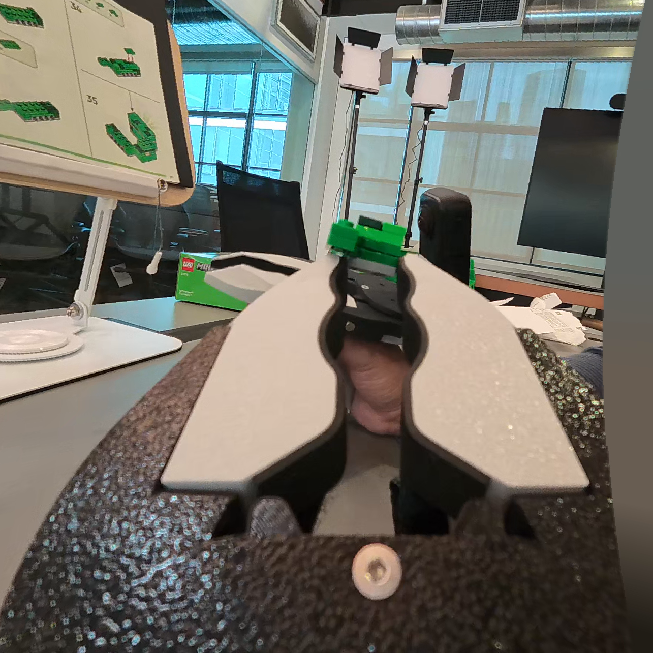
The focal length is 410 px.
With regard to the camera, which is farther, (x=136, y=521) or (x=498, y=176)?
(x=498, y=176)

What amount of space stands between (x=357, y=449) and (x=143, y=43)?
46.4 cm

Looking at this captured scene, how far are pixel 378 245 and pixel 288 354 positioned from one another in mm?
50

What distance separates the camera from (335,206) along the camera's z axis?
474.7cm

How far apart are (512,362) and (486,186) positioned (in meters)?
4.562

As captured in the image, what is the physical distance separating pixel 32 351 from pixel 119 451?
1.203ft

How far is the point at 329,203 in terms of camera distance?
4770mm

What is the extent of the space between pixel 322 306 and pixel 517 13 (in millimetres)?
4070

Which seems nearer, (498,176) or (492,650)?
(492,650)

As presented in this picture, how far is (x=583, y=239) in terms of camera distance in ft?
8.421

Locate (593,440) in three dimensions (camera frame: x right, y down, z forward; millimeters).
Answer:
(46, 19, 67)

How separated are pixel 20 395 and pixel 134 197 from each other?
20.9 cm

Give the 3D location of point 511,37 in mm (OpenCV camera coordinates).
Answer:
(1583, -2477, 3104)

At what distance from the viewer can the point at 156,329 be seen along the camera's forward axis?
0.515 meters

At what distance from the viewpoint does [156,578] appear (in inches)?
2.16

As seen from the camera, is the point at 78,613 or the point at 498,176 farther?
the point at 498,176

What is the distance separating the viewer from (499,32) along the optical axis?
3076 millimetres

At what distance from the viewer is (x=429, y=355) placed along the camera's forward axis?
0.282 feet

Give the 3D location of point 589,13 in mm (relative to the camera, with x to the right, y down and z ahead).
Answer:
(2071, -2466, 2767)

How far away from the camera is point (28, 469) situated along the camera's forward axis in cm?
24.3

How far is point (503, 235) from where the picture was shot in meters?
4.042
